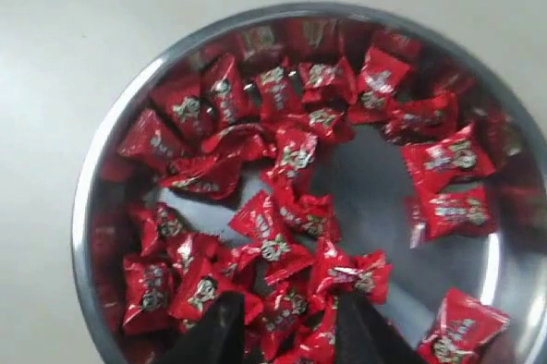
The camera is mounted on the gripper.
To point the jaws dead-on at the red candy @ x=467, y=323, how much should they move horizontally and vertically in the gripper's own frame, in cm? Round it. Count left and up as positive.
(-8, -6)
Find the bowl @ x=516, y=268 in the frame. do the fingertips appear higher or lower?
Lower.
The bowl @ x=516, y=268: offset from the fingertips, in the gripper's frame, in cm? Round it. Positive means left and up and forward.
(-11, -4, 10)
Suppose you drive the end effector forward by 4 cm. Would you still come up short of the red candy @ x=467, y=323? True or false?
True.
